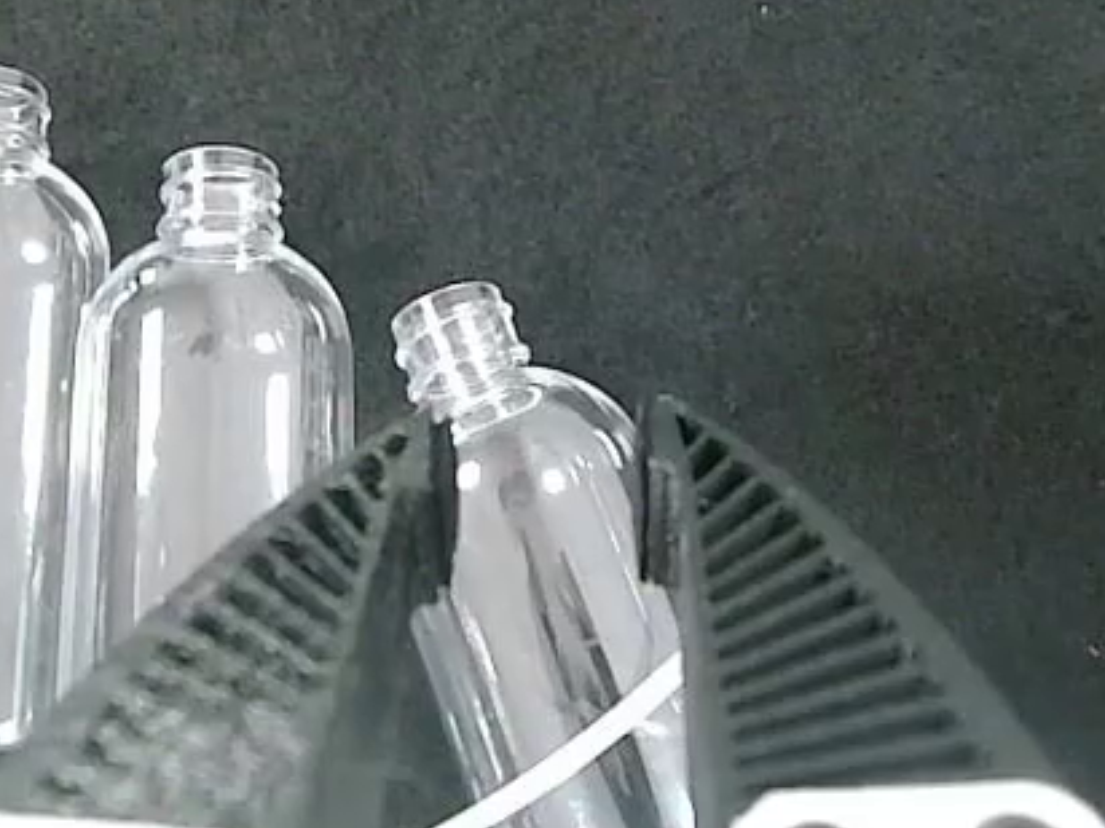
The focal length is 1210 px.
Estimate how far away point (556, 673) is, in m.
0.159
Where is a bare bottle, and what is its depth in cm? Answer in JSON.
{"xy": [213, 352], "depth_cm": 17.2}
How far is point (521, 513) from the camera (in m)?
0.162
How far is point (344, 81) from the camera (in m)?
0.217
